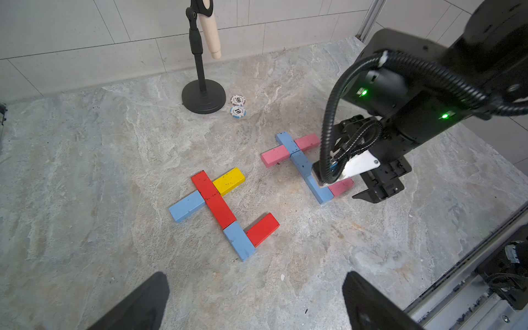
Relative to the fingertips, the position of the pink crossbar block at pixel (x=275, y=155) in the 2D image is higher.
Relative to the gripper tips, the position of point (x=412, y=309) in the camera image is lower.
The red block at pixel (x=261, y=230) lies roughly 242 mm from the fingertips.
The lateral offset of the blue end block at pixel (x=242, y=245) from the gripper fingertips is 23 mm left.
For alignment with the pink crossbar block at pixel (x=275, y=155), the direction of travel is right.
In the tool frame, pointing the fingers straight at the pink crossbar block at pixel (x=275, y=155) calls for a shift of 44 mm right and 67 mm down.
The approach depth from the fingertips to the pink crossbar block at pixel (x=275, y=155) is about 323 mm.
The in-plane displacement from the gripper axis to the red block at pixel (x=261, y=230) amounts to 9 mm right and 150 mm down.
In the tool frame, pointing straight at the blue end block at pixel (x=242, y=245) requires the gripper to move down.
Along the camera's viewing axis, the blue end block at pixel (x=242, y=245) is 316 mm out.
